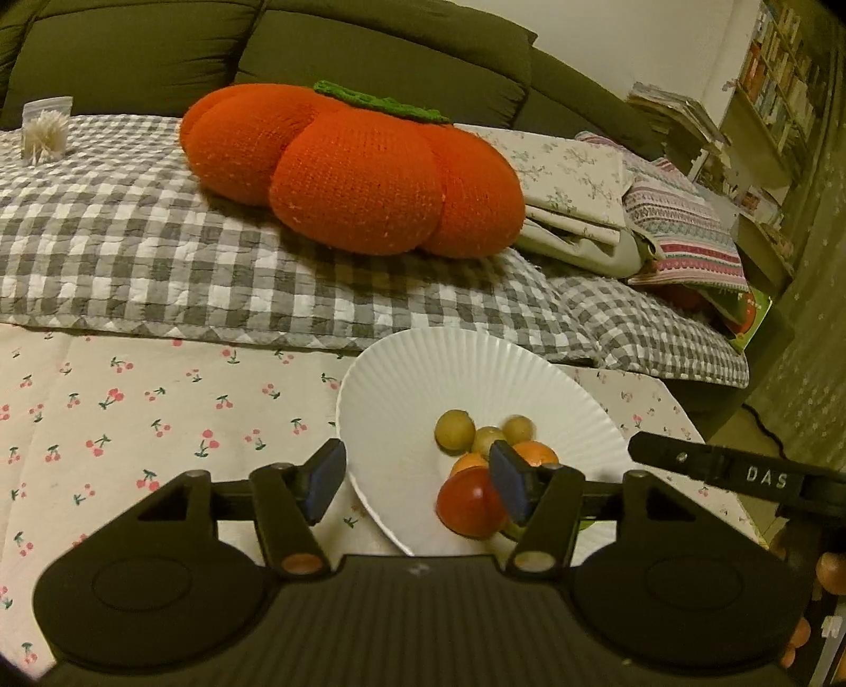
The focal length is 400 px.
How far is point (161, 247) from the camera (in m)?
0.233
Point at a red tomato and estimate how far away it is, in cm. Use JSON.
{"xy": [468, 507], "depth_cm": 18.3}
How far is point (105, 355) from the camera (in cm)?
20.7
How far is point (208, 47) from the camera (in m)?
0.481
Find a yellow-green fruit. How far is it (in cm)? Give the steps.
Pixel: (453, 430)
Edge pixels: (455, 409), (455, 451)
Span in pixels = 451 - 409 = 42 px
Physical span ≈ 2.7 cm
Depth = focal length × physical span / span in pixels = 400 × 2.7 / 42 = 25.7 cm
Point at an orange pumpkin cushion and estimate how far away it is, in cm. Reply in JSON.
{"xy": [368, 182], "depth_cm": 25.0}
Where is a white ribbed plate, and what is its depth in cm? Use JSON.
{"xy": [412, 375], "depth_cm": 26.7}
